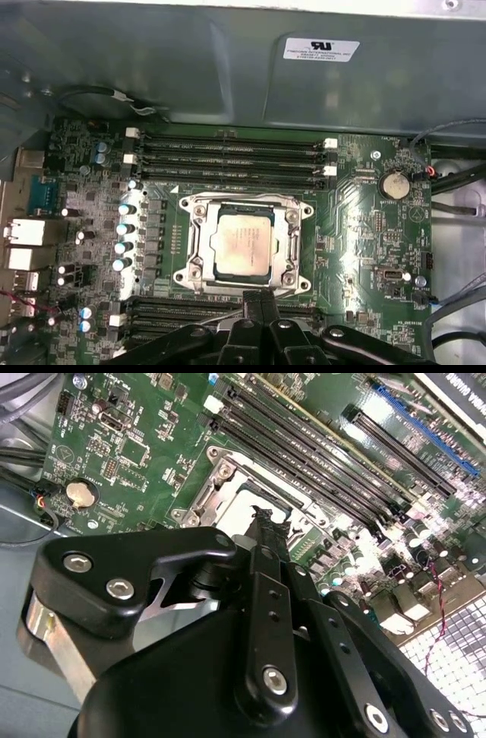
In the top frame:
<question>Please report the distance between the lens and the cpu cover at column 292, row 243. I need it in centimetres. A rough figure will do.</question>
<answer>22</answer>
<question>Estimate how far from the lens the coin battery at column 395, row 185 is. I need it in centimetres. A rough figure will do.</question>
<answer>23</answer>
